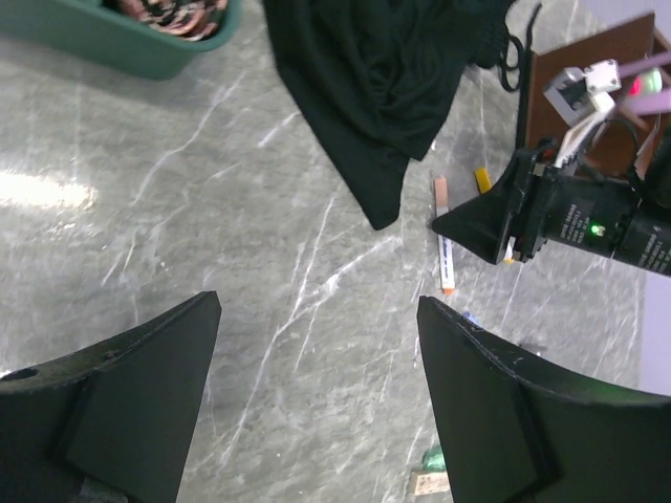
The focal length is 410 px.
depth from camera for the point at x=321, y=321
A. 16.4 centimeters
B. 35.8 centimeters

B

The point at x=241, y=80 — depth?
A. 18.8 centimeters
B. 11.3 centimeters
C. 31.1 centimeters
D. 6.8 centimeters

C

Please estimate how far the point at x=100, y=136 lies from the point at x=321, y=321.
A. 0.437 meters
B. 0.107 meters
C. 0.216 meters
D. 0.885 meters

C

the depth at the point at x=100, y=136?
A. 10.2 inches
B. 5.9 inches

A

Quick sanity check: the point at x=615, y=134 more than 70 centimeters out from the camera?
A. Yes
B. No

B

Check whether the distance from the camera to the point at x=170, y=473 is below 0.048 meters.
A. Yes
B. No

B

